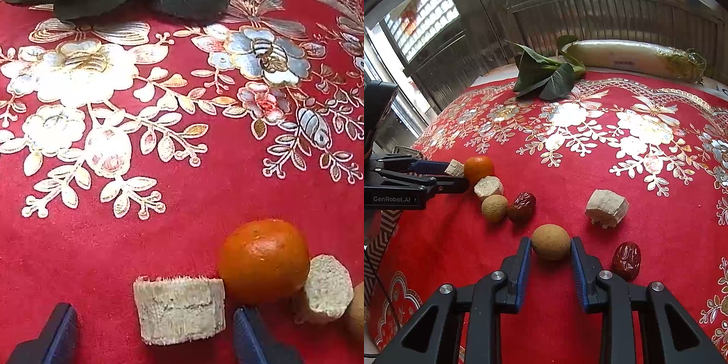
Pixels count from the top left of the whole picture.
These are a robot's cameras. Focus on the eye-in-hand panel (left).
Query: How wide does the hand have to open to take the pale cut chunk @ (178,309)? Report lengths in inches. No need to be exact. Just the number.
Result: 1
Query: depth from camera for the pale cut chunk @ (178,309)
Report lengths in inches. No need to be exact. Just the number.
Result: 4
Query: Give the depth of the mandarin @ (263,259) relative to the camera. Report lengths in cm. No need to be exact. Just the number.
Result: 11
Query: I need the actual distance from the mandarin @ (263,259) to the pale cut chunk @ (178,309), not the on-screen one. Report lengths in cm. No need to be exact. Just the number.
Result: 3
